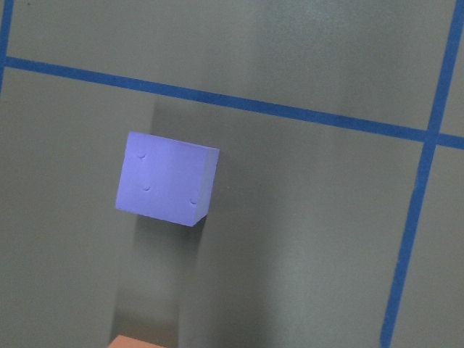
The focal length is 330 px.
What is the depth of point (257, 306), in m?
0.303
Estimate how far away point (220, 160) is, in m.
0.301
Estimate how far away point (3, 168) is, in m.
0.328
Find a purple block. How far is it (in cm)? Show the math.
Position in the image: (167, 177)
Edge pixels: (159, 219), (174, 140)
Size in pixels = sqrt((174 - 159)^2 + (219 - 140)^2) = 80 px
Real size: about 6.0 cm
Depth = focal length * real size / size in pixels = 330 * 6.0 / 80 = 24.8 cm
